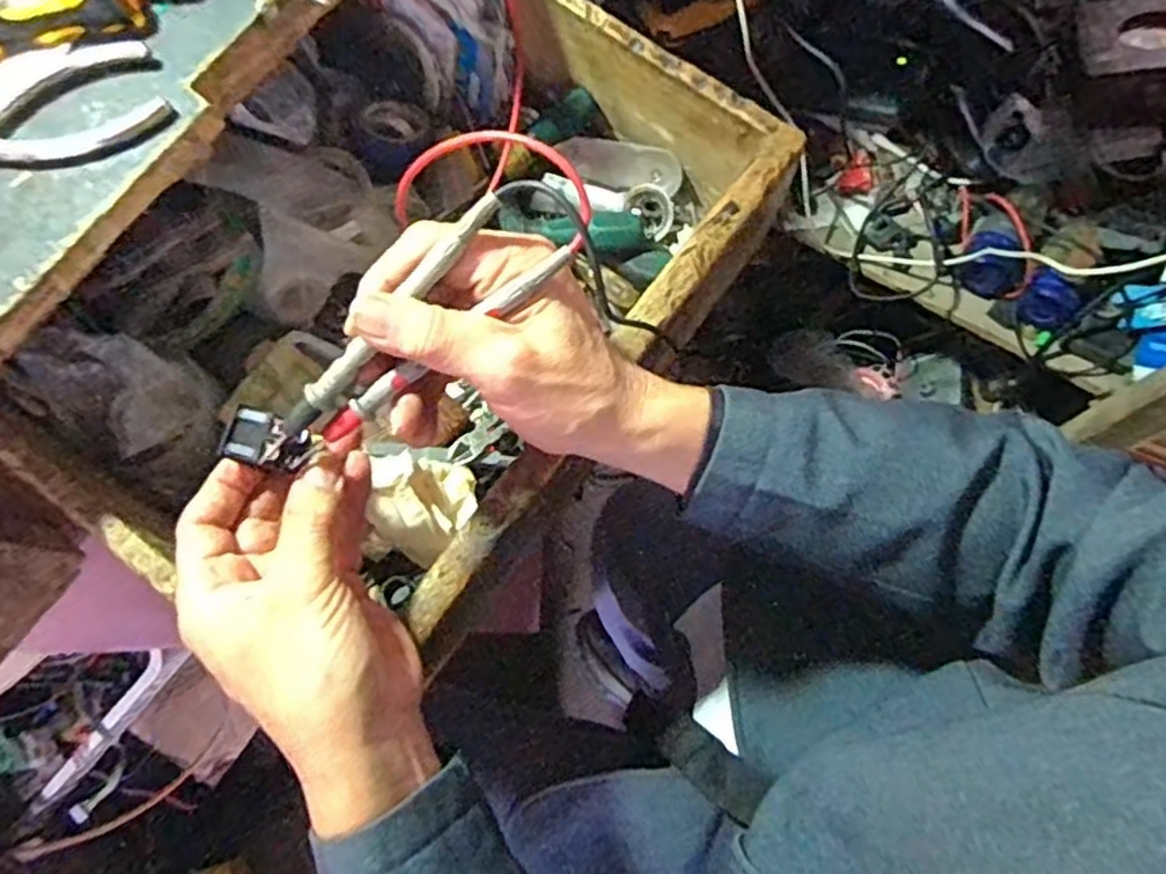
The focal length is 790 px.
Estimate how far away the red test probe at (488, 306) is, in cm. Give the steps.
Endpoints: (320, 438), (579, 247)
Physical span ≈ 13.2 cm
Span in the image = sqrt((579 - 320)^2 + (438 - 247)^2) = 322 px
Depth = focal length * physical span / span in the image = 790 * 13.2 / 322 = 32.4 cm
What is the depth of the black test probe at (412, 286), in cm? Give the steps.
Endpoints: (496, 205), (291, 431)
Physical span ≈ 12.3 cm
Span in the image = sqrt((496 - 291)^2 + (431 - 205)^2) = 305 px
Depth = focal length * physical span / span in the image = 790 * 12.3 / 305 = 31.9 cm
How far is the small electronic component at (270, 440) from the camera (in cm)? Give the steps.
Endpoints: (224, 429), (316, 455)
Physical span ≈ 4.1 cm
Span in the image = sqrt((316 - 224)^2 + (455 - 429)^2) = 96 px
Depth = focal length * physical span / span in the image = 790 * 4.1 / 96 = 33.7 cm
